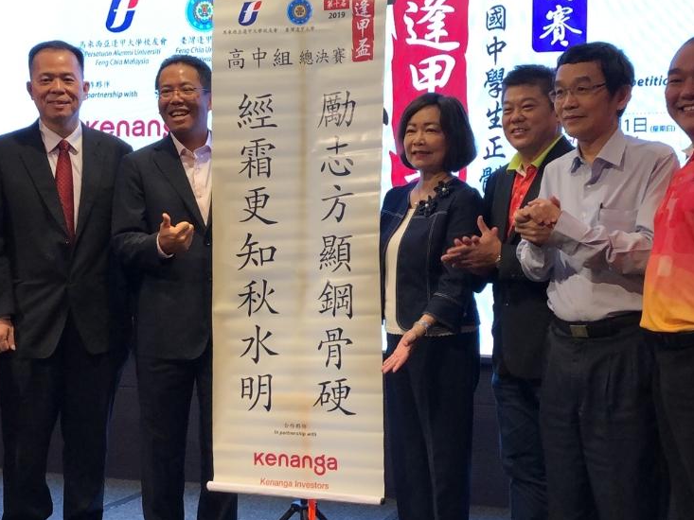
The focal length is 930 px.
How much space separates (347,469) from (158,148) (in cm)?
125

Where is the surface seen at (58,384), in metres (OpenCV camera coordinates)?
(-0.94, 0.40, 3.06)

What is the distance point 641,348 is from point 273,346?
3.15ft

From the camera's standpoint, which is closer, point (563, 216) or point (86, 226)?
point (563, 216)

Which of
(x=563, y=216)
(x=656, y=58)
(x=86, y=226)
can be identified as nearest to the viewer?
(x=563, y=216)

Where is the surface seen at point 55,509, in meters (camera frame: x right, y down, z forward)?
(-1.21, 1.03, 3.90)

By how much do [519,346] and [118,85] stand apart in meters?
2.60

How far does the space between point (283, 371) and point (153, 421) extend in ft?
2.35

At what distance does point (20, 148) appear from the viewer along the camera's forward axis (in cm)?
308

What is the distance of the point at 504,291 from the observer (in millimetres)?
2731

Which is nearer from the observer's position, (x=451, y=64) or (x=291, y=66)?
(x=291, y=66)

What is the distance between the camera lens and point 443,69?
3.92 meters

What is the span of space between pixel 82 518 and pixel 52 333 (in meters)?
0.64

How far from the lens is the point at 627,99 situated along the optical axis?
2.38 metres

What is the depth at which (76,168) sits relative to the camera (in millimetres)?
3118

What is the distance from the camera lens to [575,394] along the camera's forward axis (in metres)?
2.25

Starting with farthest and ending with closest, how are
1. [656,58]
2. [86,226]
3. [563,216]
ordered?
[656,58], [86,226], [563,216]

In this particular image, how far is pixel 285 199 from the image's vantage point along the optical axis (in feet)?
8.24

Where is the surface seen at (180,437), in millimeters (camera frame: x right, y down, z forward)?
(-542, 579, 3057)

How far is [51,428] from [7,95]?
7.34 feet

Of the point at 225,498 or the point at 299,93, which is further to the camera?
the point at 225,498

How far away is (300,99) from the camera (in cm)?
250

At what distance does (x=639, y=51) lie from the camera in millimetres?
3653
